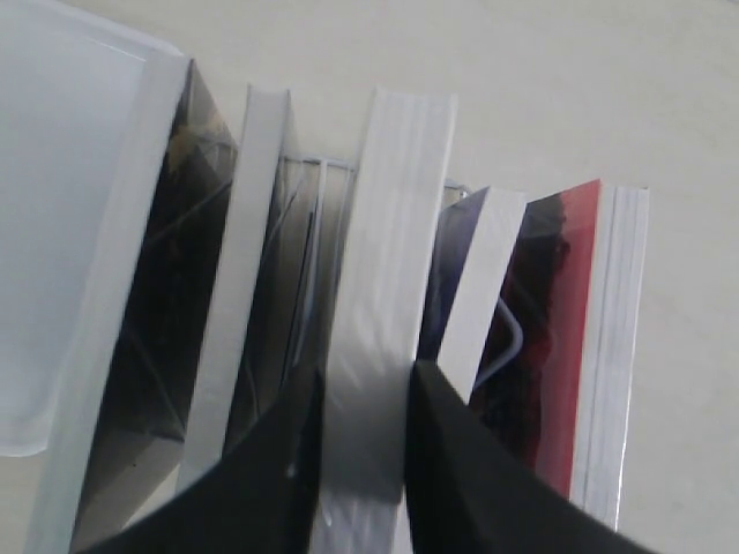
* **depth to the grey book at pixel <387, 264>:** 10.5 cm.
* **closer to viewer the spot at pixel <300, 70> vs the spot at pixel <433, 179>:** The spot at pixel <433, 179>.
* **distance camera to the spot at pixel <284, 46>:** 37.7 cm.
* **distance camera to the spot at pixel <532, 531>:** 6.1 cm.
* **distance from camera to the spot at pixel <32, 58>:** 35.2 cm.
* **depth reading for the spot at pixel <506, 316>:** 20.1 cm.
